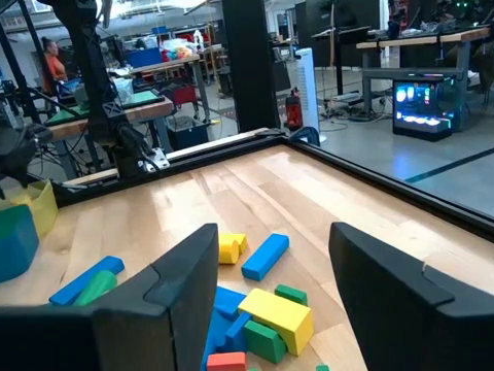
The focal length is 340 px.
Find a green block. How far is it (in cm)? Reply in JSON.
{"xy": [267, 345], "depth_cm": 27.6}
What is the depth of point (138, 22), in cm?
367.6
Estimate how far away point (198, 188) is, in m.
0.67
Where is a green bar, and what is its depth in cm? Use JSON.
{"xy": [102, 283], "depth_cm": 38.6}
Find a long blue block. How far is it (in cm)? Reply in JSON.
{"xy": [262, 261], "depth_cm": 38.7}
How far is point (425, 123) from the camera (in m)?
3.19
